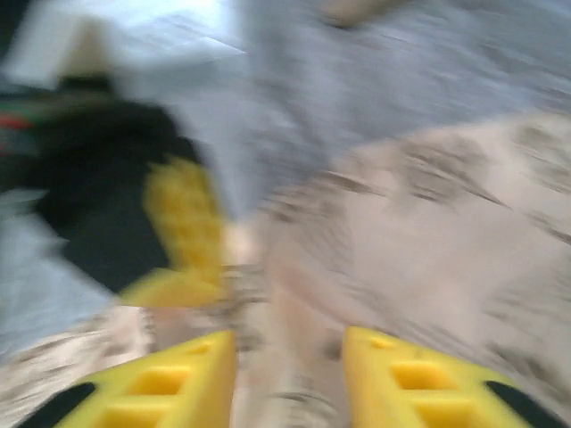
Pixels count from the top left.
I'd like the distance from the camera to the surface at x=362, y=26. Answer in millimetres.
487 mm or so.

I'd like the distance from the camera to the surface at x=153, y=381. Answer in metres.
0.072 m from the camera.

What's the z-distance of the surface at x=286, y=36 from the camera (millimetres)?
I'd say 495 mm.

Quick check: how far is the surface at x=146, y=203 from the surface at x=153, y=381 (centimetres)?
Looks like 6.5 cm.

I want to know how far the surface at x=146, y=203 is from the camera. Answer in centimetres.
12.1 cm.

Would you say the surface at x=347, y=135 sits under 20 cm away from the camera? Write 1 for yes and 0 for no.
0

